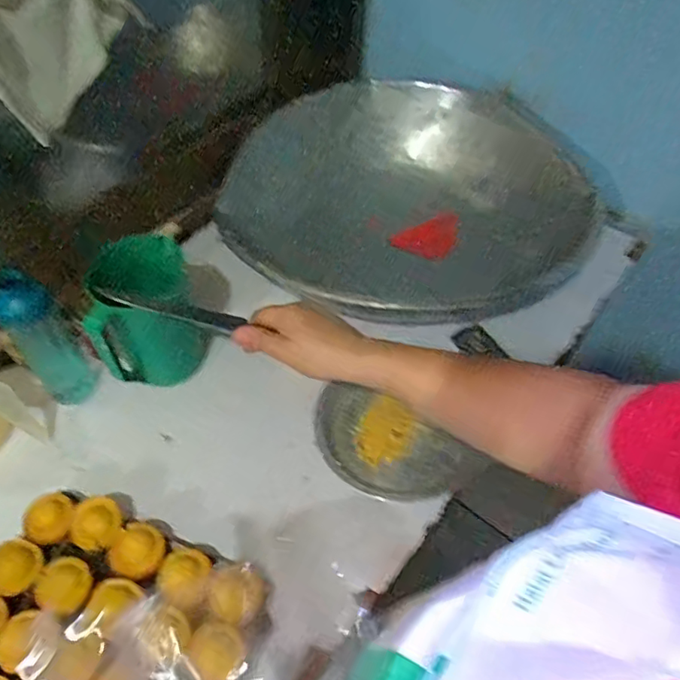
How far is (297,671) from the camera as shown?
608mm

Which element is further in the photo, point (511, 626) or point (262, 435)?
point (262, 435)

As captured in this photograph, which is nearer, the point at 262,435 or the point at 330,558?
the point at 330,558

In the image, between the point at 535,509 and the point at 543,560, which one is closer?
the point at 543,560

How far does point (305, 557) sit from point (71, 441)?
372 mm

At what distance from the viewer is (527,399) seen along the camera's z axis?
47.8cm

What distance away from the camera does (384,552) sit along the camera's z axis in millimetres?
706

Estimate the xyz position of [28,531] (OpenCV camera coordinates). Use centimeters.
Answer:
(-38.7, 23.9, 64.9)

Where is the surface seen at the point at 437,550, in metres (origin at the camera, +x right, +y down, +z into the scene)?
(0.121, 0.270, 0.710)

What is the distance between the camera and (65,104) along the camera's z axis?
658mm

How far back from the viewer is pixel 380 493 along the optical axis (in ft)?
2.420

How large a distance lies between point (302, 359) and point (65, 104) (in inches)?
17.53

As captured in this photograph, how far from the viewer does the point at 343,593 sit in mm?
672

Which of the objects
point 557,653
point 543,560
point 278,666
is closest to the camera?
point 557,653

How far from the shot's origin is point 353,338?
0.529m

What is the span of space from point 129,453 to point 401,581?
15.90 inches

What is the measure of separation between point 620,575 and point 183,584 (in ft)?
1.679

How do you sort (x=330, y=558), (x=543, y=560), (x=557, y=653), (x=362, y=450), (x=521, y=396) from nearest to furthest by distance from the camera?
1. (x=557, y=653)
2. (x=543, y=560)
3. (x=521, y=396)
4. (x=330, y=558)
5. (x=362, y=450)

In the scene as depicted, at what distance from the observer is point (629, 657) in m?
0.221

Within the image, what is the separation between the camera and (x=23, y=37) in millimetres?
574

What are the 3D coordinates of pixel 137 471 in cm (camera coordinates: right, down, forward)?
(-28.0, 18.2, 73.4)

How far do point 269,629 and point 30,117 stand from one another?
2.101 ft

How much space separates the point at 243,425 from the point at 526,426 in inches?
18.21
